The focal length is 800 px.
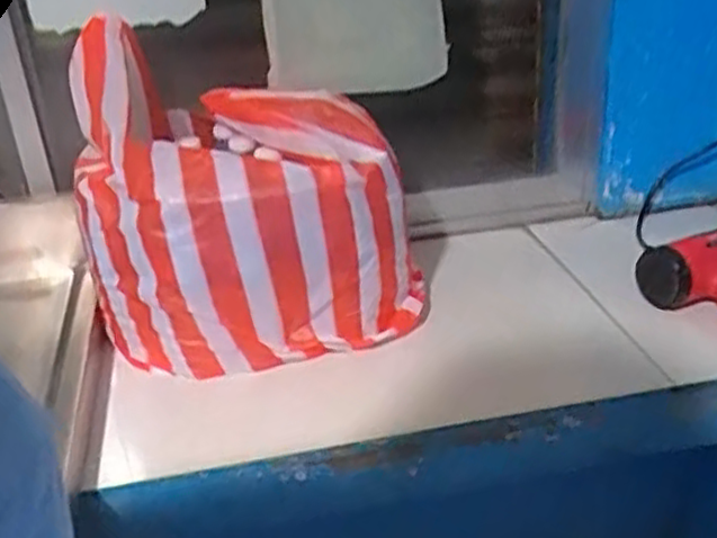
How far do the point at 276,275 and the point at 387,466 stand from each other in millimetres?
228

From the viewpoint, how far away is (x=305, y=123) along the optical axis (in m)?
0.91

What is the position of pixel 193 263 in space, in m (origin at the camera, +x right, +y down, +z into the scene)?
(-0.170, -0.005, 0.828)

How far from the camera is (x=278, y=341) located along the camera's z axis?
0.88 meters

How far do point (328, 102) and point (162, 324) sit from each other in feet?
1.04

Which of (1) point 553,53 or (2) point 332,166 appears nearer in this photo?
(2) point 332,166

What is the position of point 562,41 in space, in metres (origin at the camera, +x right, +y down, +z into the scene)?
(0.289, -0.324, 1.136)

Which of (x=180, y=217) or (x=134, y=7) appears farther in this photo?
(x=134, y=7)

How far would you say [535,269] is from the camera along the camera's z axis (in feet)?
3.65

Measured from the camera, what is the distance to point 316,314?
88.8 centimetres

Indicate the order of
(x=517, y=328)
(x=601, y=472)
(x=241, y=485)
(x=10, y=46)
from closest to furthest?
(x=241, y=485), (x=601, y=472), (x=10, y=46), (x=517, y=328)

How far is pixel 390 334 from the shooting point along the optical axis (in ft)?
3.06

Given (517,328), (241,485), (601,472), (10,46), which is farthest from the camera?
(517,328)

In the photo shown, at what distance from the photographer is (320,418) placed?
1224 mm

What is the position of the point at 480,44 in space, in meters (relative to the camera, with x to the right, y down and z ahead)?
(0.216, -0.398, 1.421)

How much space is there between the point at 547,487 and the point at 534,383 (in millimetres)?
150

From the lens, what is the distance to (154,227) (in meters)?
0.83

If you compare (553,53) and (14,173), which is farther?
(553,53)

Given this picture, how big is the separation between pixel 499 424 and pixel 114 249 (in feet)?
1.45

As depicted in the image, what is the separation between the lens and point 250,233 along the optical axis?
2.677 ft

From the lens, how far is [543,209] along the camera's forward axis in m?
1.23

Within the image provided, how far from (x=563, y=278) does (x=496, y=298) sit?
100mm

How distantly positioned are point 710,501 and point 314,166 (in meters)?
0.87
